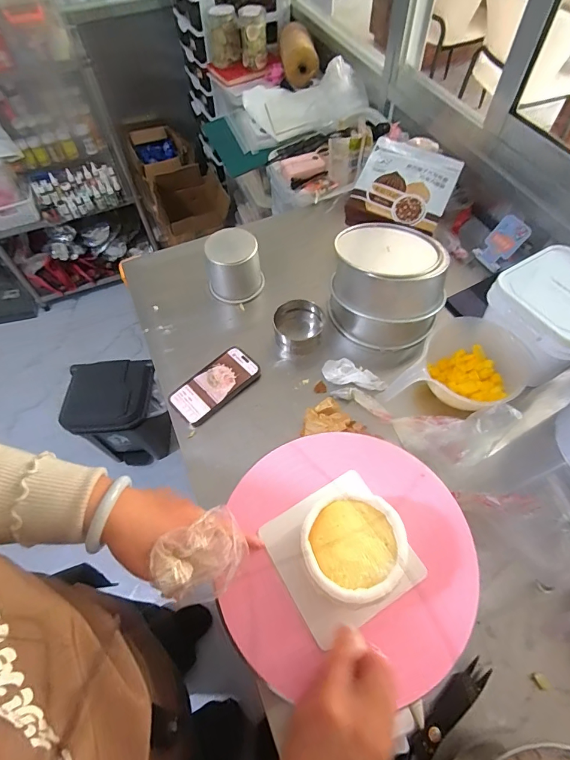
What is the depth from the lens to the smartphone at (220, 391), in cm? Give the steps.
Edge pixels: (179, 414), (251, 358)
Physical size parallel to the image plane ≈ 15.9 cm
Size in pixels = √((251 - 179)² + (414 - 358)²) = 91 px
Focal length ≈ 410 px
Distance = focal length × physical size / size in pixels = 410 × 15.9 / 91 = 71.6 cm
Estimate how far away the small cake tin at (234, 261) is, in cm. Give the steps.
Edge pixels: (234, 227), (234, 304)
Physical size parallel to the image plane ≈ 15.2 cm
Size in pixels = 304 - 227 = 77 px
Distance = focal length × physical size / size in pixels = 410 × 15.2 / 77 = 80.9 cm
